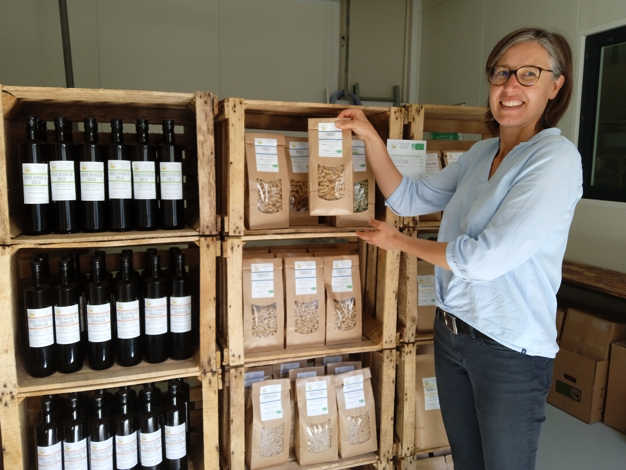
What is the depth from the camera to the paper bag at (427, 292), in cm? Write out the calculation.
Edges: (426, 261), (425, 333)
Actual span parallel to the image plane: about 24.3 cm
Span in the image = sqrt((426 - 425)^2 + (333 - 261)^2) = 72 px
Focal length: about 510 px
Distance = focal length * actual span / span in the image = 510 * 24.3 / 72 = 172.1 cm
